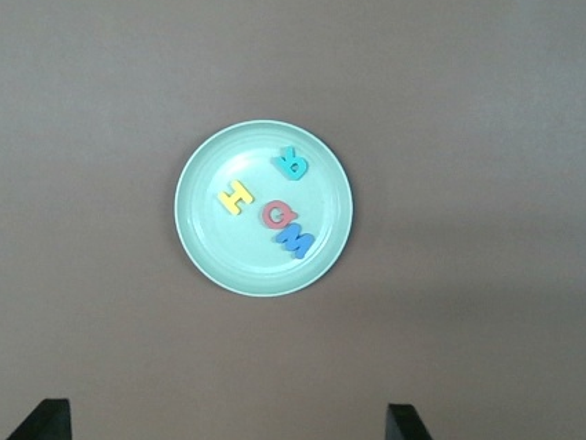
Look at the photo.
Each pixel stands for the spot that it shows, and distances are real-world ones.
Query: Kindly provide the distance between the spot at pixel (68, 418) and the spot at pixel (457, 149).
Result: Looks like 55.5 cm.
Query: Is it the spot at pixel (68, 418) or the spot at pixel (338, 83) that's closer to the camera?
Result: Closer: the spot at pixel (68, 418)
Query: For this image, determine the depth of the spot at pixel (403, 113).
Result: Approximately 61.6 cm.
Query: What's the distance from my viewpoint to the spot at pixel (379, 197)?
Result: 62.7 cm or so.
Query: What's the range from the camera to the spot at pixel (578, 200)?
Result: Maybe 63.4 cm.
Query: How far away does the spot at pixel (457, 149) sit from the point where this was shot?
Result: Estimated at 62.3 cm.
